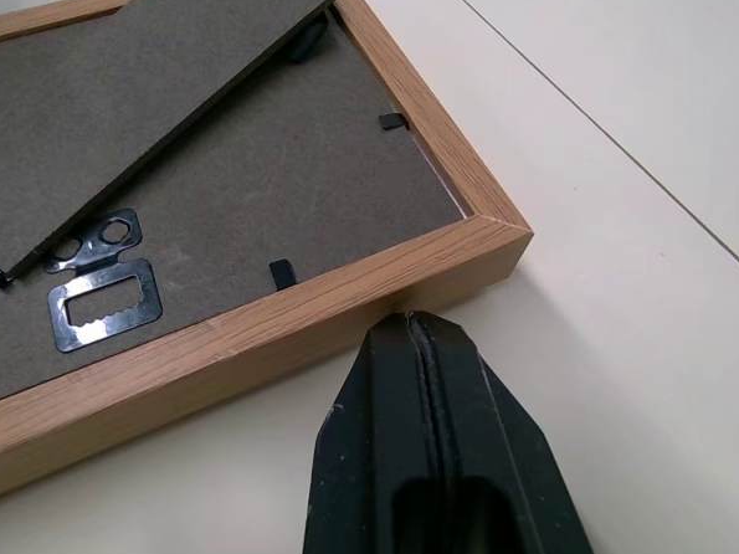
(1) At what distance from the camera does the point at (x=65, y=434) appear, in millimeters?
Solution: 79
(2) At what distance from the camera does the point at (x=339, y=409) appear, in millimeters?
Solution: 67
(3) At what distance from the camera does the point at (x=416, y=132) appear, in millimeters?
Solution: 117
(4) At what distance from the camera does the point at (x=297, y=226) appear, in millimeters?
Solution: 102
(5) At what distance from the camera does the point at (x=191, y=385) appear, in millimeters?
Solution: 85
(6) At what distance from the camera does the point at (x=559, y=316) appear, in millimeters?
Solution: 120
